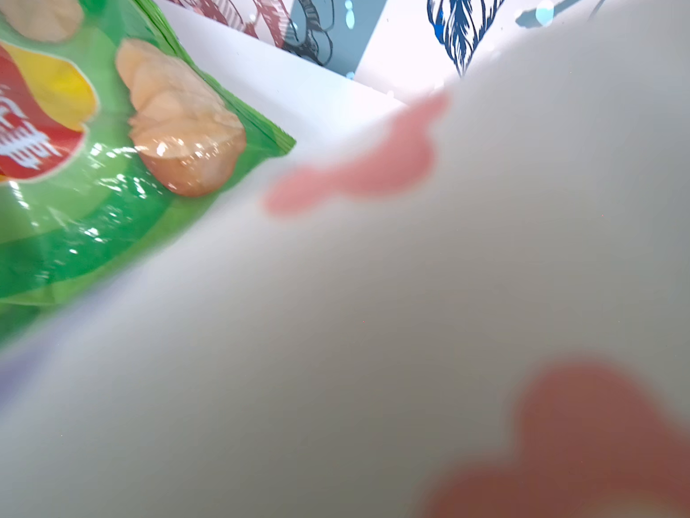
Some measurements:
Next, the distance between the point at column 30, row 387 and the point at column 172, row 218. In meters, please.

0.117

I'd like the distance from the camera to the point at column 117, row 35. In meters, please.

0.146

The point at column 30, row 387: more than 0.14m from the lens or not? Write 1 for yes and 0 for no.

1

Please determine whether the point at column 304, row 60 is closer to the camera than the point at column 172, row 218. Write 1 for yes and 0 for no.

0

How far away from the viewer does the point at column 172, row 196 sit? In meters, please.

0.150

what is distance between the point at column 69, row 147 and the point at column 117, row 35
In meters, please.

0.056

